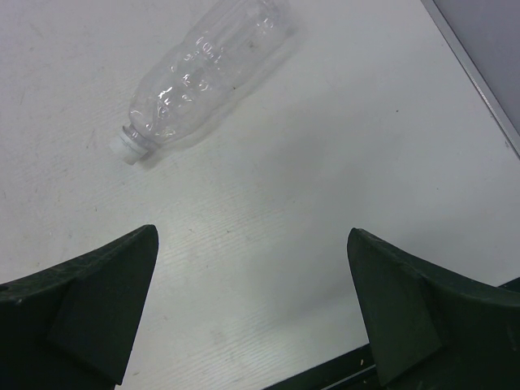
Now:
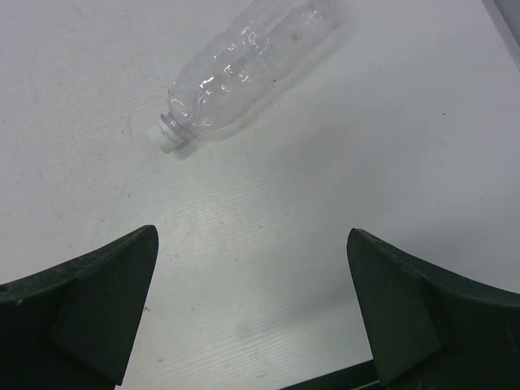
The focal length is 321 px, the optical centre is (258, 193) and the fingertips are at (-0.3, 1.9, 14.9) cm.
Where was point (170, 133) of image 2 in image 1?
[132, 144]
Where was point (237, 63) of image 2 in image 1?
[196, 73]
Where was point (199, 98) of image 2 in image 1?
[159, 108]
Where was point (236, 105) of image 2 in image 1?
[198, 113]
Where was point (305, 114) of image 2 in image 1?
[266, 119]
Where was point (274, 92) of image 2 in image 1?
[234, 99]
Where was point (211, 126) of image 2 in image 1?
[174, 135]
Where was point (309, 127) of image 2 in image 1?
[271, 132]
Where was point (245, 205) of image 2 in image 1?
[213, 211]
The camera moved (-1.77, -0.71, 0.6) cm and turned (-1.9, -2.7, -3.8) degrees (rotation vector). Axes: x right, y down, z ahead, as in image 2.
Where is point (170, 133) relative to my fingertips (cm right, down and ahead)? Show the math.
Same point in image 1: (132, 144)
Lens distortion: small
Corrected for the turn = (132, 144) rotated by (1.9, 2.7, 3.8) degrees = (152, 126)
Disparity in x = 152 - 170 = -18 px
Pixels from centre = 152 - 258 = -106 px
Depth = (focal length * move right - pixels from centre * move ahead) / disparity = (321 * (-1.77) - (-106) * 0.6) / (-18) = (-568.17 - (-63.6)) / (-18) = -504.57 / (-18) = 28.0 cm
Right of the camera = (x - centre x) * depth / focal length = (170 - 258) * 28.0 / 321 = -7.7 cm
Down from the camera = (y - centre y) * depth / focal length = (133 - 193) * 28.0 / 321 = -5.2 cm
From the fingertips = (right, down, depth) - fingertips = (-7.7, -5.2, 28.0) - (-0.3, 1.9, 14.9) = (-7.4, -7.1, 13.1) cm
Between the fingers? no
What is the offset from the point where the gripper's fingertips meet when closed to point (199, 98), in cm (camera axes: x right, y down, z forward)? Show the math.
Same point in image 1: (159, 108)
Lens distortion: small
Corrected for the turn = (159, 108) rotated by (1.9, 2.7, 3.8) degrees = (181, 92)
Disparity in x = 181 - 199 = -18 px
Pixels from centre = 181 - 258 = -77 px
Depth = (focal length * move right - pixels from centre * move ahead) / disparity = (321 * (-1.77) - (-77) * 0.6) / (-18) = (-568.17 - (-46.2)) / (-18) = -521.97 / (-18) = 29.0 cm
Right of the camera = (x - centre x) * depth / focal length = (199 - 258) * 29.0 / 321 = -5.3 cm
Down from the camera = (y - centre y) * depth / focal length = (98 - 193) * 29.0 / 321 = -8.6 cm
From the fingertips = (right, down, depth) - fingertips = (-5.3, -8.6, 29.0) - (-0.3, 1.9, 14.9) = (-5.0, -10.5, 14.1) cm
Between the fingers? no
